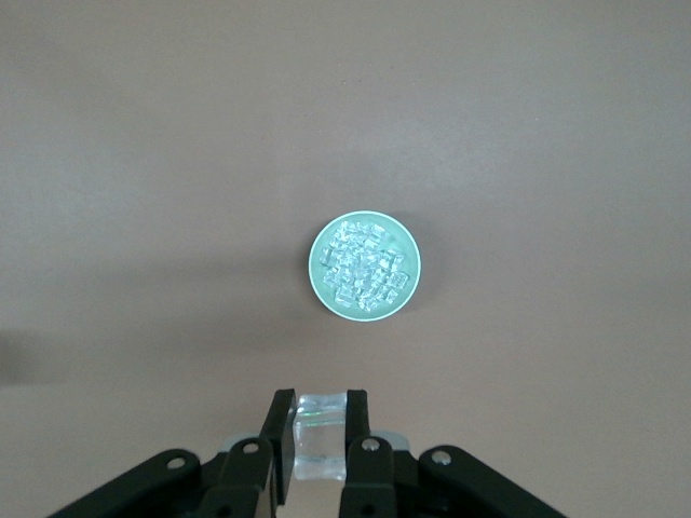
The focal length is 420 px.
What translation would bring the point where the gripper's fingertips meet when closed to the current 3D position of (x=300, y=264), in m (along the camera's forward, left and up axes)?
(0.393, 0.052, 0.054)

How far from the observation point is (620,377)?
572mm

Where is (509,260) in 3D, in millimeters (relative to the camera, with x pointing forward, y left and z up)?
(552, -213, 0)

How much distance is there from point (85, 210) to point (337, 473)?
0.555 meters

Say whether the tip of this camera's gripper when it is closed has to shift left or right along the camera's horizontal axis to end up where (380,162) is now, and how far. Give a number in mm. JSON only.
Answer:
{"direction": "right", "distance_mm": 53}

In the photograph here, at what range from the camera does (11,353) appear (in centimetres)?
58.1

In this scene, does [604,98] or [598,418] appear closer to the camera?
[604,98]

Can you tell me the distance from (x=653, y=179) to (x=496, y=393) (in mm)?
348

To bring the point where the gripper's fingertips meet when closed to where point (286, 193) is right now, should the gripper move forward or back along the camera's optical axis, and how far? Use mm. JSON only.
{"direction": "forward", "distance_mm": 380}

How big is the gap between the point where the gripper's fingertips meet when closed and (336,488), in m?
0.507

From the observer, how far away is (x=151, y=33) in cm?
51.8

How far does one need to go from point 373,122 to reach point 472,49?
0.497 ft

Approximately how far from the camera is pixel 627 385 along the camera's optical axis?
573 millimetres

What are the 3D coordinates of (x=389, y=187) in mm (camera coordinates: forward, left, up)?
(541, -53, 95)

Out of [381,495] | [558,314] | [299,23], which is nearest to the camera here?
[381,495]

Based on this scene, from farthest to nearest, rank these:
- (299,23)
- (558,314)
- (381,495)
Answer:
(558,314)
(299,23)
(381,495)

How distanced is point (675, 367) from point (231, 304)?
24.17 inches

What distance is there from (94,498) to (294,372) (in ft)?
1.618

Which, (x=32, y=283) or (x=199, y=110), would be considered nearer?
(x=199, y=110)

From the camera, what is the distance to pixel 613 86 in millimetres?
518

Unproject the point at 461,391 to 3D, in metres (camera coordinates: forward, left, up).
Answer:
(0.578, -0.158, -0.181)

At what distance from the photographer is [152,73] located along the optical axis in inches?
20.67

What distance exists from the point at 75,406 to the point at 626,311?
2.556 ft

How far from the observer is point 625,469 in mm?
592

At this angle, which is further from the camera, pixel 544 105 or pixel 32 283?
pixel 32 283

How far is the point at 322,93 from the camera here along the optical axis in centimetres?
52.5

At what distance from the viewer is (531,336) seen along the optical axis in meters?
0.566
